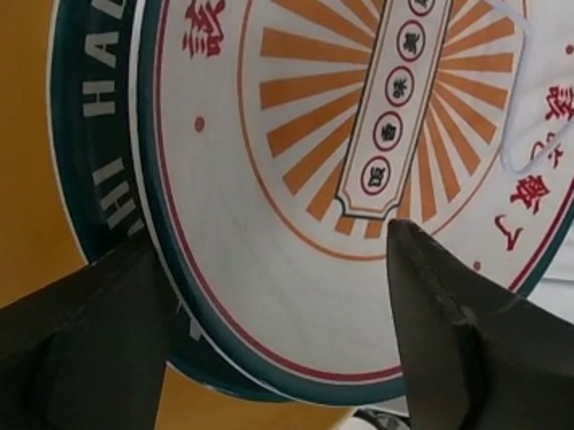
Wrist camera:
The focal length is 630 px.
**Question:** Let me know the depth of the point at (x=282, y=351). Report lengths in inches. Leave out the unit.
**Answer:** 6.3

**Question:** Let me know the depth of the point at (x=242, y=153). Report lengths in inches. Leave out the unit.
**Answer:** 5.7

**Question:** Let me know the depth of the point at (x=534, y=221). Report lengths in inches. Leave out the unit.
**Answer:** 8.5

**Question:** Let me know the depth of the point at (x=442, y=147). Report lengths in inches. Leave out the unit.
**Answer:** 7.5

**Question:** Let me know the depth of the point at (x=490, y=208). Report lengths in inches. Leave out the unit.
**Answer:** 8.2

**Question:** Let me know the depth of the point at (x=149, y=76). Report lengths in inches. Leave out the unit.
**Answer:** 4.7

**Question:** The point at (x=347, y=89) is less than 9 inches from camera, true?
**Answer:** yes

